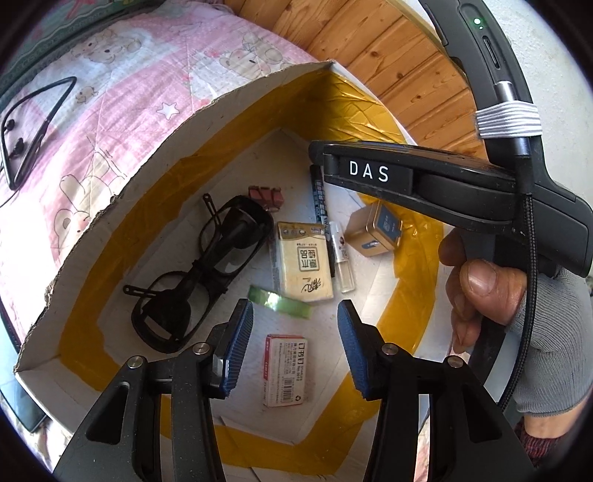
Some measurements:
[request] How far does the camera sit from the tissue pack at <302, 267> in centimetres? Number only.
[reply] 20.2
[request] How far does the camera sit from the pink binder clip at <266, 197> in centimetres? Number only.
[reply] 22.2
[request] How far does the camera sit from the green tape roll at <280, 300> in centimetres? Number only.
[reply] 19.9
[request] How far does the camera sit from the yellow-taped cardboard box at <222, 100> in centimetres? Number only.
[reply] 9.4
[request] How far does the camera sit from the point at <218, 81> in centimetres? Number only.
[reply] 23.6
[request] How far does the camera sit from the small vial at <343, 263> in centimetres? Number only.
[reply] 25.2
[request] Camera-to-point at <145, 122> range in centimetres? Number only.
[reply] 17.9
